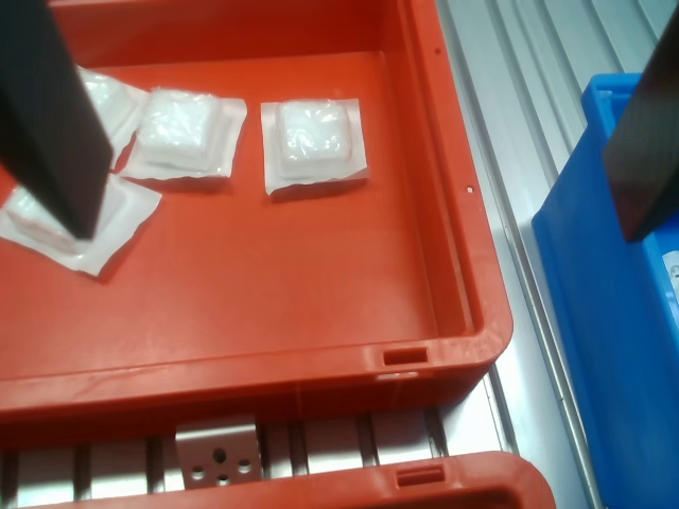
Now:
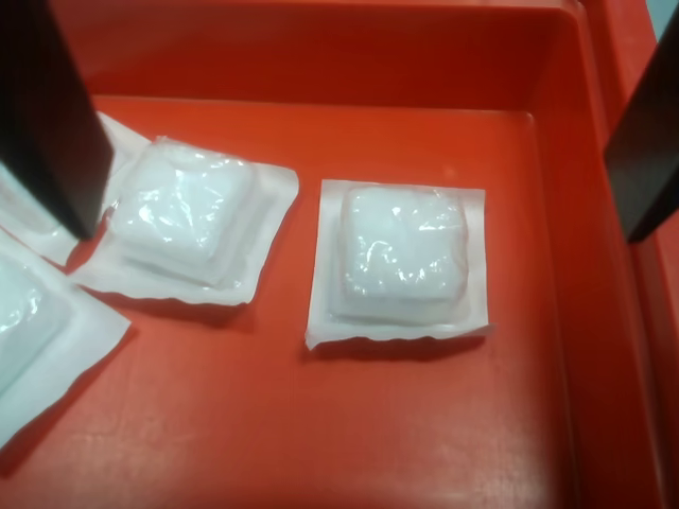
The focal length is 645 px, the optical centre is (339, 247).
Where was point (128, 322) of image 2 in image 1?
[160, 195]
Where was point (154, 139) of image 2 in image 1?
[150, 90]
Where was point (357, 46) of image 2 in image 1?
[270, 18]
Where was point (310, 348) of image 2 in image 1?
[269, 194]
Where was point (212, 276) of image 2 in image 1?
[205, 163]
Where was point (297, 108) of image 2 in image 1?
[237, 62]
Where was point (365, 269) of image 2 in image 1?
[294, 146]
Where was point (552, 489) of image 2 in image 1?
[408, 248]
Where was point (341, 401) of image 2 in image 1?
[290, 222]
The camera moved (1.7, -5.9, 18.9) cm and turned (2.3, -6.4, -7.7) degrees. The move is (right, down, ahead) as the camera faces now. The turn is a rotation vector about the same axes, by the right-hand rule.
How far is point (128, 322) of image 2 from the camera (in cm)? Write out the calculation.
Match in image 1: (160, 195)
Lens distortion: small
Corrected for the turn = (160, 195) rotated by (-2.3, 6.4, 7.7) degrees = (242, 204)
Shift in y = 204 - 322 = -118 px
Pixels from centre = 204 - 247 = -43 px
Depth = (focal length * move down - pixels from centre * move ahead) / shift = (645 * (-5.9) - (-43) * 18.9) / (-118) = (-3805.5 - (-812.7)) / (-118) = -2992.8 / (-118) = 25.4 cm
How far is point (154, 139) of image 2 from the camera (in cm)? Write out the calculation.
Match in image 1: (150, 90)
Lens distortion: small
Corrected for the turn = (150, 90) rotated by (-2.3, 6.4, 7.7) degrees = (247, 102)
Shift in x = 247 - 154 = 93 px
Pixels from centre = 247 - 339 = -92 px
Depth = (focal length * move right - pixels from centre * move ahead) / shift = (645 * 1.7 - (-92) * 18.9) / 93 = (1096.5 - (-1738.8)) / 93 = 2835.3 / 93 = 30.5 cm
